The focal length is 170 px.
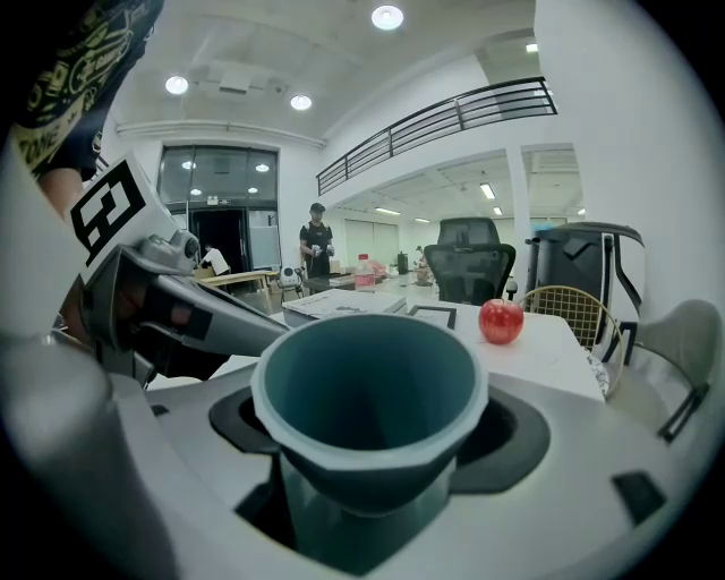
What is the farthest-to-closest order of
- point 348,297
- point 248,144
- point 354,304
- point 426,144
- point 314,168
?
point 314,168, point 248,144, point 426,144, point 348,297, point 354,304

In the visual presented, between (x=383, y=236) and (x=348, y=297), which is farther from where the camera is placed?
(x=383, y=236)

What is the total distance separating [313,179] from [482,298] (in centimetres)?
597.3

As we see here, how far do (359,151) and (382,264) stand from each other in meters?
4.193

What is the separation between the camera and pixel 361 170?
12.321ft

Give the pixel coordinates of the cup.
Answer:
[368, 398]

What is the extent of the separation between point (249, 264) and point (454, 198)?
6047mm

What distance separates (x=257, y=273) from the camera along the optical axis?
252.7 centimetres

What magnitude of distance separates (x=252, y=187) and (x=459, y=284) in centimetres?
573.3

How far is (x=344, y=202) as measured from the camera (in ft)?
14.750

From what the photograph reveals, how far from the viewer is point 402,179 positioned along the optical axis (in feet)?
9.975

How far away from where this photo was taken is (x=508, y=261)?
2.404 ft

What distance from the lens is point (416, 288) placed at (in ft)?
16.791

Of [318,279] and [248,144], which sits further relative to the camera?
[248,144]

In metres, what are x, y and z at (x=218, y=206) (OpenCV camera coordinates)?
(-4.000, -2.064, 3.476)

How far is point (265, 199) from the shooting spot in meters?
4.377

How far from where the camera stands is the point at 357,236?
6121mm

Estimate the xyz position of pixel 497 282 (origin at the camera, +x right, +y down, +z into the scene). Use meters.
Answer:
(0.738, -0.008, 0.840)
